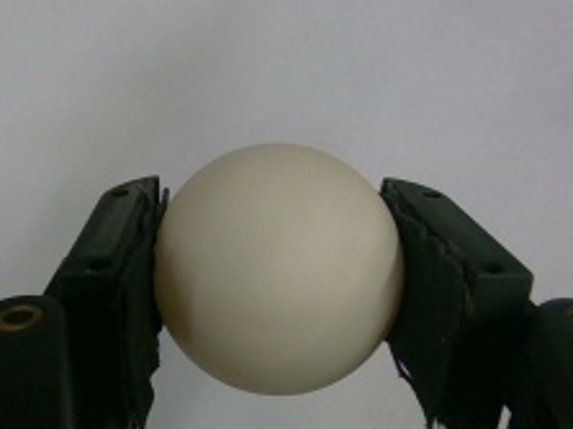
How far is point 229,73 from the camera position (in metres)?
0.255

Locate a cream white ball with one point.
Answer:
(273, 268)

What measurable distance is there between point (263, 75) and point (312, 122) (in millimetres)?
32

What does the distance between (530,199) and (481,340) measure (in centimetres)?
19.0

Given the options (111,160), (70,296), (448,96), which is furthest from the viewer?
(448,96)

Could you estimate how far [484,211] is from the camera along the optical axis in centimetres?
24.6

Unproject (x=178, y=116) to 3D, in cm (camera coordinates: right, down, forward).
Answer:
(-4.9, -4.4, 24.7)

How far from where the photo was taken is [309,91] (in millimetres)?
255

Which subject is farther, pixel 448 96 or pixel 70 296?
pixel 448 96

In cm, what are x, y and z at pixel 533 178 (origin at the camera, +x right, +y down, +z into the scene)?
(10.4, -1.6, 25.2)

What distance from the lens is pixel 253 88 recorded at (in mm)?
253

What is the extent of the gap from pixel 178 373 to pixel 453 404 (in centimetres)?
15.7

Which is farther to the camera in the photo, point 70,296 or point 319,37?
point 319,37

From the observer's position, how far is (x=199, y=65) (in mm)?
255

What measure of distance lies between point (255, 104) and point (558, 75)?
0.452ft

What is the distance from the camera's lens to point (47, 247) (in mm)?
227

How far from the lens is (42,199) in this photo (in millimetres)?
232

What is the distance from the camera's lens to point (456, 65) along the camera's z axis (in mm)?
264
